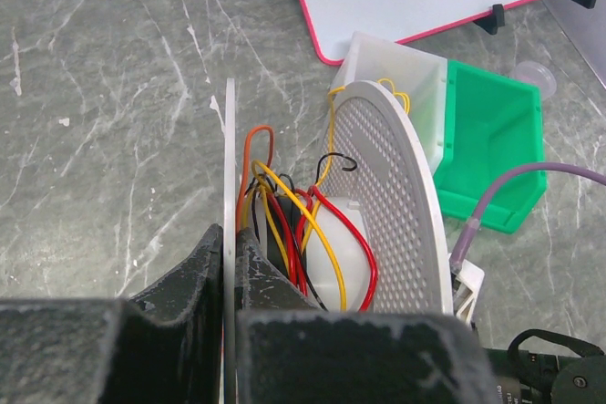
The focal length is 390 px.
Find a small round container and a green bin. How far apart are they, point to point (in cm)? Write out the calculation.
Small round container: pixel (531, 73), depth ~ 51.8 cm
Green bin: pixel (494, 128), depth ~ 53.0 cm
Difference across the image ~ 8.3 cm
Depth difference = 53.0 - 51.8 = 1.2 cm
Distance = sqrt(difference across the image**2 + depth difference**2) = sqrt(8.3**2 + 1.2**2) = 8.4 cm
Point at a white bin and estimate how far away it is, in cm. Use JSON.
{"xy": [378, 59], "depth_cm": 48.8}
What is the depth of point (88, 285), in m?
0.40
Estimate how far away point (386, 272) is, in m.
0.15
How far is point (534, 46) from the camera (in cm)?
62.1
